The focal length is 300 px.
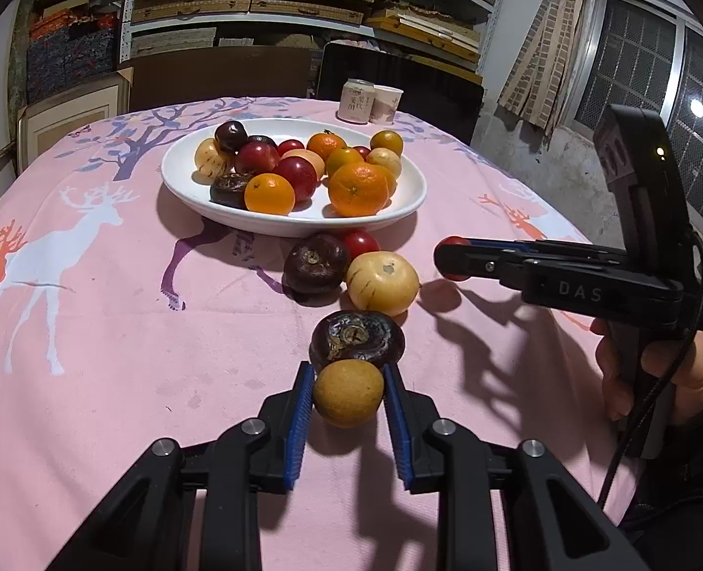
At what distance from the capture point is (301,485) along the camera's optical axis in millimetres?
103

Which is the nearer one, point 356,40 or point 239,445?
point 239,445

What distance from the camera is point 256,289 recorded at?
17.8 cm

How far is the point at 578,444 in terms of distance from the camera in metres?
0.13

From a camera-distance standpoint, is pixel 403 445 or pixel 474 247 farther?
pixel 474 247

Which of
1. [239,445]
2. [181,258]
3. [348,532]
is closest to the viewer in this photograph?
[239,445]

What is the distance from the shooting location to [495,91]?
1386 mm

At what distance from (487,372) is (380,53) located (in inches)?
58.02

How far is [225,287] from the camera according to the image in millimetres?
173

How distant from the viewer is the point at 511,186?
1.476 ft

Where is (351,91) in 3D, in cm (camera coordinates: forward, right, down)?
(49.1, 0.1, -37.7)

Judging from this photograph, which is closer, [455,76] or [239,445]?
[239,445]

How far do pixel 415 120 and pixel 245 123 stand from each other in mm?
492

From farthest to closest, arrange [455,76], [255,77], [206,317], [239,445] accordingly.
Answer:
[455,76] → [255,77] → [206,317] → [239,445]

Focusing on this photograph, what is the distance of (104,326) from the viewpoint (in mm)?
128

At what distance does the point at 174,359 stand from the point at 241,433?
85 mm

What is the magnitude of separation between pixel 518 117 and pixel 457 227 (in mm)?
1621

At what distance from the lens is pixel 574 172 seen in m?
1.12

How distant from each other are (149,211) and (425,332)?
24.2cm

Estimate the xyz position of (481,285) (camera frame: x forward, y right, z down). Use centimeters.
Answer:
(22.7, 10.6, 0.0)

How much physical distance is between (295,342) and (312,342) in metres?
0.01

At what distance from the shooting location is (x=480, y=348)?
17.9 cm

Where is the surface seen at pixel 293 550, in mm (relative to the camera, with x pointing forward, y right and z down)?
(80, -22, 102)
